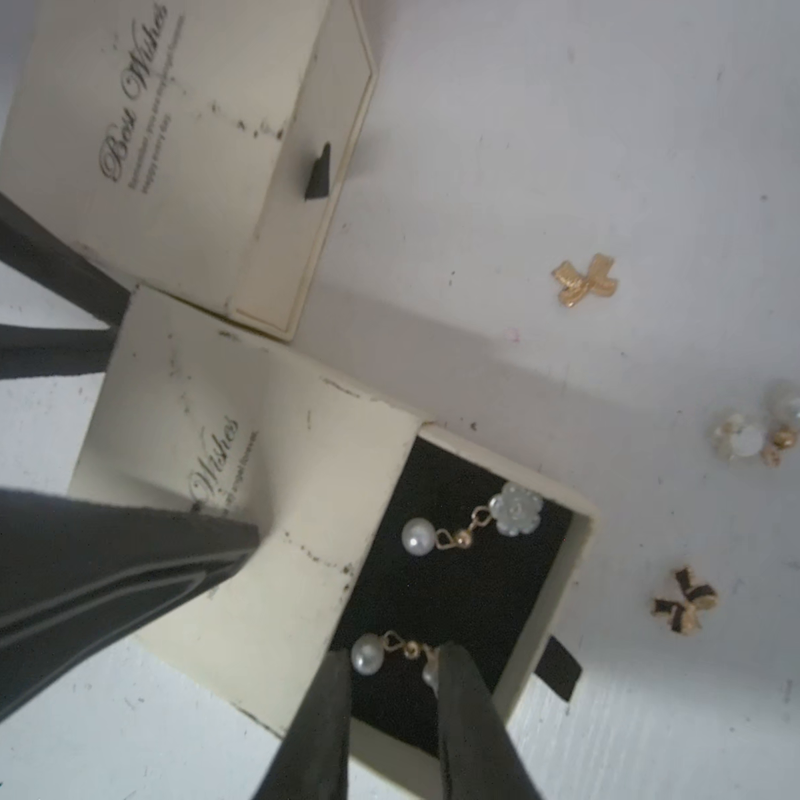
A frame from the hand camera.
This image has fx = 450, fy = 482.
If this photo were mirrored left-to-right, would the gold bow located at (587, 279) then appear to the left of the earrings?
(a) yes
(b) no
a
Using only one horizontal arrow key, which one, right or left, walks a crosshair from the gold bow located at (587, 279) onto the earrings?
(a) left
(b) right
a
Which way should the gripper drift, right or left, to steer clear of the drawer-style box located at (247, 429)?
(a) right
(b) left
a
